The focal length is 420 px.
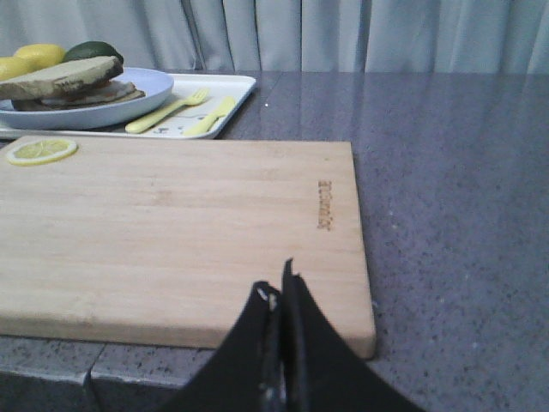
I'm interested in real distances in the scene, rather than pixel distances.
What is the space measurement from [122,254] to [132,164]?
131 mm

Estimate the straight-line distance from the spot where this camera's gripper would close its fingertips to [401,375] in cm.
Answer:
10.4

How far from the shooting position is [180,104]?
1.744 feet

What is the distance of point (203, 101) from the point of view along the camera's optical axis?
56.9cm

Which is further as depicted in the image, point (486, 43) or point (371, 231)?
point (486, 43)

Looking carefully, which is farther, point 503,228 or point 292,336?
point 503,228

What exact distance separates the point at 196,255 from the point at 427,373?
134 millimetres

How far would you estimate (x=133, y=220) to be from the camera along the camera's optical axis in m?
0.283

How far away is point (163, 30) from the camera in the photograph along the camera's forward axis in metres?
0.751

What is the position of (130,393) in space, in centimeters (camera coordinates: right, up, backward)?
(-6.4, -9.0, -19.4)

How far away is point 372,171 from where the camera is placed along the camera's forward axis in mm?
377

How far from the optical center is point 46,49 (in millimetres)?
635

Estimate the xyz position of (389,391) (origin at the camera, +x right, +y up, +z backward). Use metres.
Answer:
(0.018, -0.030, -0.065)

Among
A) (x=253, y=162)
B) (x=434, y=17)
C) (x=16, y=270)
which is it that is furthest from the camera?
(x=434, y=17)

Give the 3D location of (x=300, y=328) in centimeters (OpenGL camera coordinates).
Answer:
(0.6, -2.7, -8.6)

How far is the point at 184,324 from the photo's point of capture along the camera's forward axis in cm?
20.2

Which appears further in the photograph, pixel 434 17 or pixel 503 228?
pixel 434 17

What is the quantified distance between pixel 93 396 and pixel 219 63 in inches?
25.35

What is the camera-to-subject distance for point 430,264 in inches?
10.19

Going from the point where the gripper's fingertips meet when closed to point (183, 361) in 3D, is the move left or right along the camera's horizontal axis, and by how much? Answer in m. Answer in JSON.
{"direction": "left", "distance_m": 0.045}

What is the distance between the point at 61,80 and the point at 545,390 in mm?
466

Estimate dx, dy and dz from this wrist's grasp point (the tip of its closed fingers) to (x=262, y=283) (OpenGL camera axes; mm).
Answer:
(-5, 9, 7)

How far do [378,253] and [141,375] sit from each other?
15.5 centimetres

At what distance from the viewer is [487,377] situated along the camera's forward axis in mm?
189

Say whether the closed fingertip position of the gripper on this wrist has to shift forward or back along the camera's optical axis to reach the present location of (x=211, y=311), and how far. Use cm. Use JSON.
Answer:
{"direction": "forward", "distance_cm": 9.1}

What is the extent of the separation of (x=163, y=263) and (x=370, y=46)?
0.581 meters

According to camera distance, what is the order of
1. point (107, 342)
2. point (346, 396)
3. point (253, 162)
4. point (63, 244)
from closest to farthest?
point (346, 396), point (107, 342), point (63, 244), point (253, 162)
